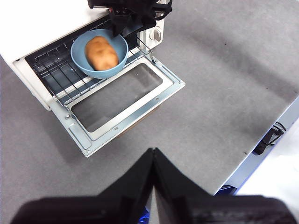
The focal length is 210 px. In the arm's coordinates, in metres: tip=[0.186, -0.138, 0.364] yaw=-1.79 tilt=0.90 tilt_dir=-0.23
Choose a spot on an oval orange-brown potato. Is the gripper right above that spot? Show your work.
Oval orange-brown potato: at (101, 52)
Spot straight below the gripper: (153, 218)
Gap right in the image ~ -0.108 m
Gap up in the image ~ 0.301 m
Image right, in the arm's axes = (cos(yaw), sin(yaw)) = (cos(-1.79), sin(-1.79)) = (-0.217, -0.976)
Image up, in the arm's axes = (-sin(yaw), cos(yaw)) = (0.976, -0.217)
Move = gap right * image right + gap up * image up = -0.108 * (-0.217, -0.976) + 0.301 * (0.976, -0.217) = (0.317, 0.040) m
Target = tip + move = (0.186, -0.138) + (0.317, 0.040) = (0.503, -0.098) m
Distance to move = sqrt(0.317**2 + 0.040**2) = 0.320 m
Lined up (within 0.02 m)? 0.320 >= 0.02, so no
